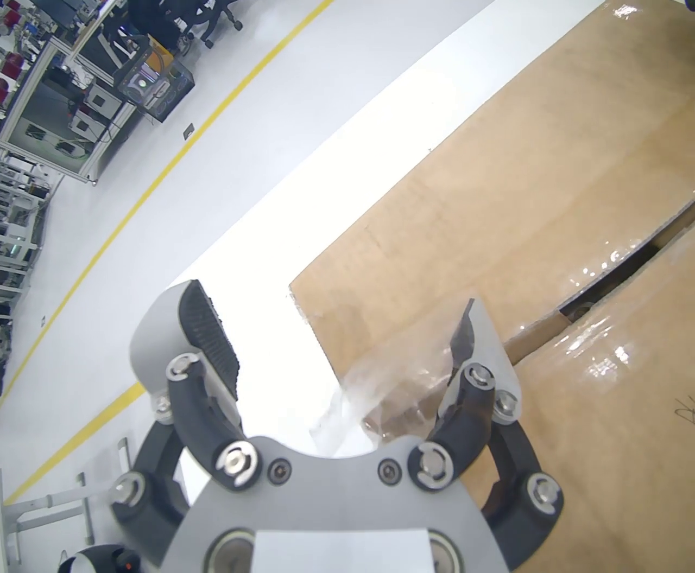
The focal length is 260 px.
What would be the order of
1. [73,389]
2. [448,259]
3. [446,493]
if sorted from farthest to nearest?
[73,389] > [448,259] > [446,493]

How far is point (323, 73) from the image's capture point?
53.32 inches

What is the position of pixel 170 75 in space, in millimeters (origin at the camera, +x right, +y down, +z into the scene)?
(-1334, -1697, 1916)

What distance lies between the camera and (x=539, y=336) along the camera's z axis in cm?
12.2

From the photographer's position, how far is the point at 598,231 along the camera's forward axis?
0.116m

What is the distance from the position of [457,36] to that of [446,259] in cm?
42.6

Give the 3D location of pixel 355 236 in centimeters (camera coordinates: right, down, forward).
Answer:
(1.2, -3.6, 18.0)

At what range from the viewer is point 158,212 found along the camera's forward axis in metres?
1.818

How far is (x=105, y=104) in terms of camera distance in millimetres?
2129

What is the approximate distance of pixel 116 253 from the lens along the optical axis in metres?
1.997

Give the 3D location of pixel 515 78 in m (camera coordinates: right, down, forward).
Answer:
(0.110, -0.130, 0.149)

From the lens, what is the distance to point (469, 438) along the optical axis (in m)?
0.068

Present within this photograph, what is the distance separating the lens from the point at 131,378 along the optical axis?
156.4cm

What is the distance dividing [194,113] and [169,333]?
2486 mm

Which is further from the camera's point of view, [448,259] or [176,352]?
[448,259]

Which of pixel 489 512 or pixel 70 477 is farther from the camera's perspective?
pixel 70 477

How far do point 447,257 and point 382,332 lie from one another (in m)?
0.058

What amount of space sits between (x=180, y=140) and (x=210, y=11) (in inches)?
45.05

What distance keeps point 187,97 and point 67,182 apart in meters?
2.548

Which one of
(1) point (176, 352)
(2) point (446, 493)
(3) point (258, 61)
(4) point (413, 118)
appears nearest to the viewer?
(2) point (446, 493)

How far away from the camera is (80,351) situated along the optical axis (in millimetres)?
1978

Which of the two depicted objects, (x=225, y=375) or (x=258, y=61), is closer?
(x=225, y=375)

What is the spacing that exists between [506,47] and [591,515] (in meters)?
0.492
